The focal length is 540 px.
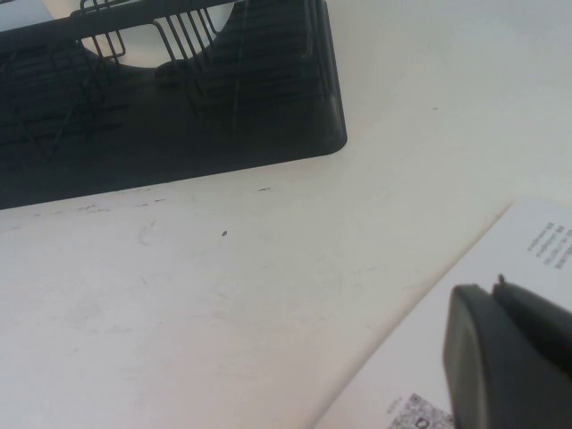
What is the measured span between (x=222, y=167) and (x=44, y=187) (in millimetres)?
141

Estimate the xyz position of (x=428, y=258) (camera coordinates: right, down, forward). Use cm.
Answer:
(8.3, 2.1, 30.0)

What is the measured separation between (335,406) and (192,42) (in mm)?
335

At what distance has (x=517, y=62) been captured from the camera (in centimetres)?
42.7

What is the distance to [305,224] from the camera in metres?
0.342

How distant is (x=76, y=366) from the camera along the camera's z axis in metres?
0.296

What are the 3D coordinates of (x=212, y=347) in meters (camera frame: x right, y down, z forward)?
(-0.035, 0.067, 0.285)

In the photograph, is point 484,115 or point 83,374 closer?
point 83,374

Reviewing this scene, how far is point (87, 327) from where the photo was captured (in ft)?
1.037

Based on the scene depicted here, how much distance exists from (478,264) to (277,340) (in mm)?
113

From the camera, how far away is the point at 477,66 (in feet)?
1.421

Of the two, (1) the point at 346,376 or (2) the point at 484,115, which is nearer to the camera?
(1) the point at 346,376

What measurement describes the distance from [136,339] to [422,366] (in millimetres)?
154

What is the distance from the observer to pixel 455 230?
313 mm

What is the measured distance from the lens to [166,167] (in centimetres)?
40.6

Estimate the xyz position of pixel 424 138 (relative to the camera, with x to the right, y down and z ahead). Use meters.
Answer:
(0.103, -0.059, 0.384)

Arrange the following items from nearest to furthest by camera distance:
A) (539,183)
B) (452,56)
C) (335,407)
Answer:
1. (335,407)
2. (539,183)
3. (452,56)

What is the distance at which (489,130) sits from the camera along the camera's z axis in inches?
14.83

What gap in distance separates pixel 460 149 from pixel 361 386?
19.4cm

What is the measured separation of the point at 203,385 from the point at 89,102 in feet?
1.023

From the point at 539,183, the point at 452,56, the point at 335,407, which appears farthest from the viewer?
the point at 452,56

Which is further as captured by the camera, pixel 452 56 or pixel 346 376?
pixel 452 56

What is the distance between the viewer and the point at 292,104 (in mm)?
417
